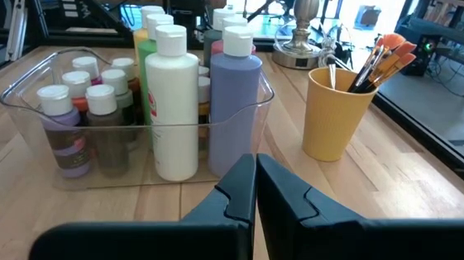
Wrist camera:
**Question:** When the matte yellow-orange cup is moved to the lilac bottle at pixel 235,65, does it go right or left in the photo?
**Answer:** left

**Question:** Which direction, right or left, would a robot push the white bottle at pixel 171,65 to get it to the matte yellow-orange cup?
**Answer:** right

**Question:** Does the white bottle at pixel 171,65 measure less than 80 millimetres in width? Reply YES or NO.
**Answer:** YES

**Question:** Going by the picture alone, is the matte yellow-orange cup up or down from the white bottle at pixel 171,65? One word.
**Answer:** down

